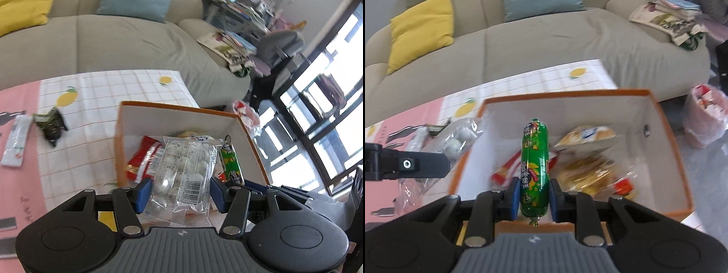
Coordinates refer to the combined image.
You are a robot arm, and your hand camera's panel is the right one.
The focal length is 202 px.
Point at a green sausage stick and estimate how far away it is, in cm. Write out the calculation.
Position in the image: (534, 167)
Opposite edges: (521, 172), (548, 172)
Size in pixels = 548 - 521 = 27 px
Real size: about 1.9 cm
Depth = focal length * real size / size in pixels = 202 * 1.9 / 27 = 14.2 cm
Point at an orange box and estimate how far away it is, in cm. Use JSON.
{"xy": [673, 142], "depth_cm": 22.6}
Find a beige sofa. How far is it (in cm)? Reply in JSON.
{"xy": [538, 42], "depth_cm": 70.8}
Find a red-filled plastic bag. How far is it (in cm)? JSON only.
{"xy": [708, 115], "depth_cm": 56.9}
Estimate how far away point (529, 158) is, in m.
0.142
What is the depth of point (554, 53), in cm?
64.5
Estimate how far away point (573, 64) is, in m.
0.592
